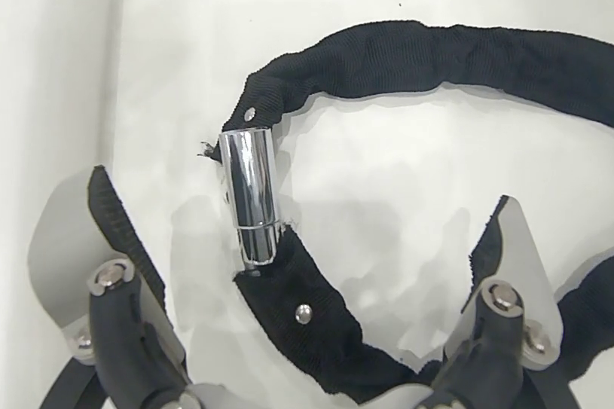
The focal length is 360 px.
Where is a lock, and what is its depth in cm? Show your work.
Pixel: (249, 199)
Edges: (244, 129), (261, 265)
Size in pixels = sqrt((261 - 244)^2 + (265 - 129)^2) = 137 px
True size: about 4.9 cm
Distance = focal length * true size / size in pixels = 360 * 4.9 / 137 = 12.9 cm
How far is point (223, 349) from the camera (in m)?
0.147
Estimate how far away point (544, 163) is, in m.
0.164
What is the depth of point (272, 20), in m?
0.191
